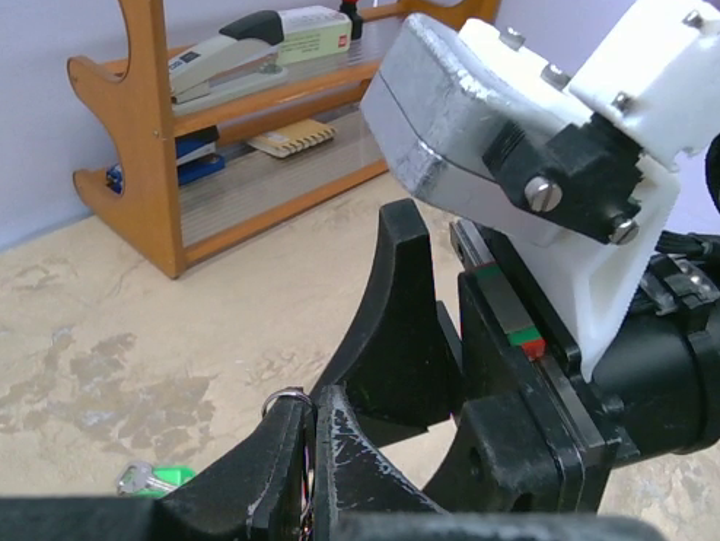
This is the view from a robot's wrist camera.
Question: Which object has the greater depth, the spot at x=130, y=70 or the spot at x=637, y=105?
Answer: the spot at x=130, y=70

Question: What is the depth value of the spot at x=96, y=299? Measure in centimeters.
Answer: 52.1 centimetres

Question: Does the spot at x=604, y=277 lie beyond 9 centimetres of the camera? Answer yes or no.
Answer: yes

Question: How far is the spot at x=13, y=328 from me, looking through this camera? Measure in centimeters.
Answer: 48.3 centimetres

Question: Let me know the depth of the spot at x=462, y=524. Measure in centimeters.
Answer: 3.4 centimetres

